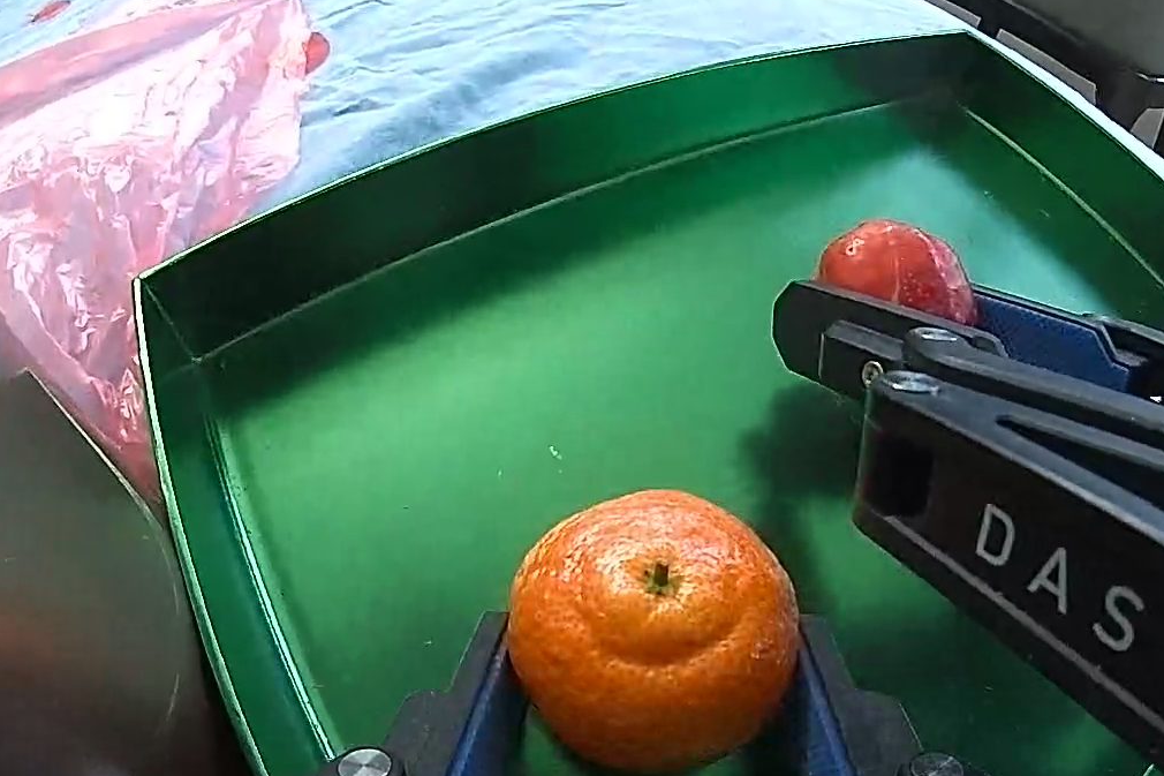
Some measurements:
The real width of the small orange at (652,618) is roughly 42 millimeters.
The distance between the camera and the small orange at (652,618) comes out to 92 millimeters.
